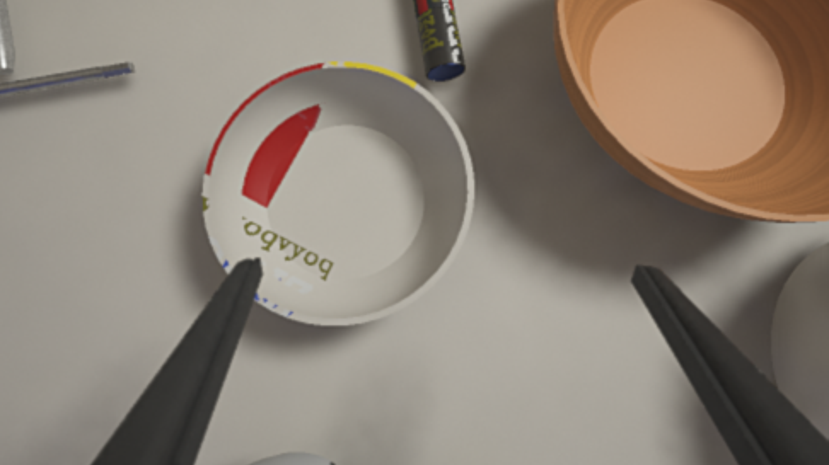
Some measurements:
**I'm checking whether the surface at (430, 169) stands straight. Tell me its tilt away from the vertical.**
About 49°

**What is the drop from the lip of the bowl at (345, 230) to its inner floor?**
About 2.1 centimetres

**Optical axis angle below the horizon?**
About 82°

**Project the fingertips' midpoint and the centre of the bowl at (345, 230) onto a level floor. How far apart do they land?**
About 3.9 centimetres

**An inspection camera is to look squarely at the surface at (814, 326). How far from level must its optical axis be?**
About 7°

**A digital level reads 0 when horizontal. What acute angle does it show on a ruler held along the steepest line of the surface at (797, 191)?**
About 56°

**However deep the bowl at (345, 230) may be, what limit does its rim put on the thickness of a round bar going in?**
About 7.7 centimetres

